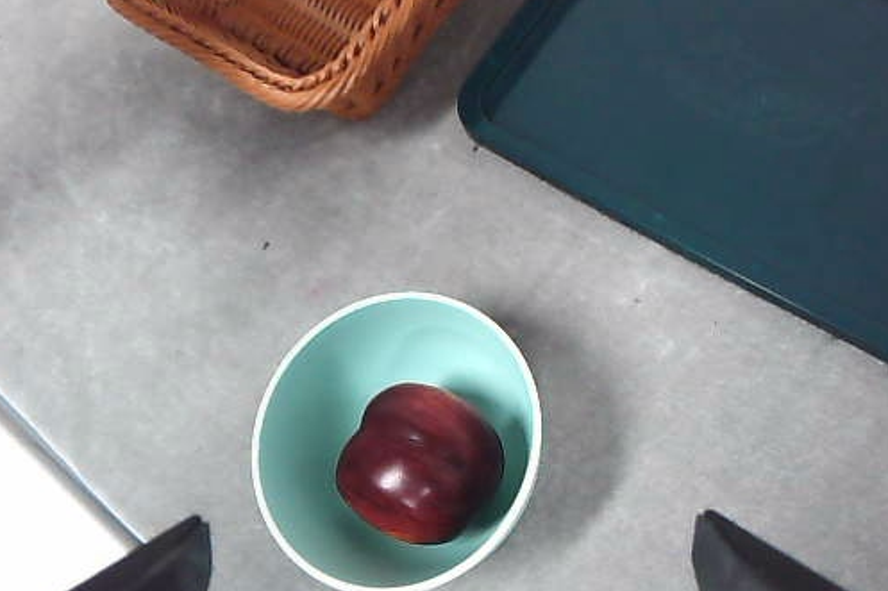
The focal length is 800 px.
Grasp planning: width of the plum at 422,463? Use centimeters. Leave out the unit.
5.8
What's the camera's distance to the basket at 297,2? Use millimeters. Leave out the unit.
467
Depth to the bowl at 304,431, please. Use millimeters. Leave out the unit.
344
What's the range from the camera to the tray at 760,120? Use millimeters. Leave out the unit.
365
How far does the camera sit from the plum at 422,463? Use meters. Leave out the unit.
0.304
